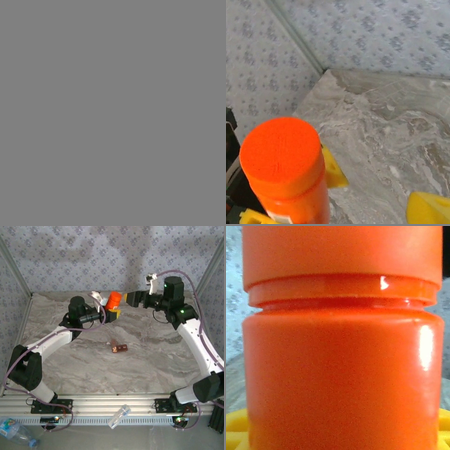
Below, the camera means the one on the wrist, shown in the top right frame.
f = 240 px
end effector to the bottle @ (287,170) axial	0.036 m
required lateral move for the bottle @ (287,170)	left
